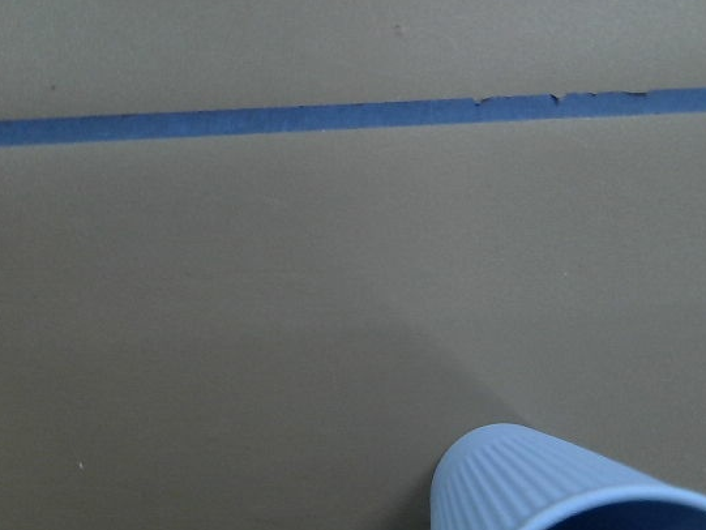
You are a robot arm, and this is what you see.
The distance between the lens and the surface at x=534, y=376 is twenty-four centimetres.
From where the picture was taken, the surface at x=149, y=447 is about twenty-three centimetres away.
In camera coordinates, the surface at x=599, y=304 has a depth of twenty-four centimetres.
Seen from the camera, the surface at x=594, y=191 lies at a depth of twenty-four centimetres.
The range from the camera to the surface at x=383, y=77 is twenty-four centimetres.
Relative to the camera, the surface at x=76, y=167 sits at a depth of twenty-three centimetres.
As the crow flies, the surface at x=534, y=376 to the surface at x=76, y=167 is nineteen centimetres.
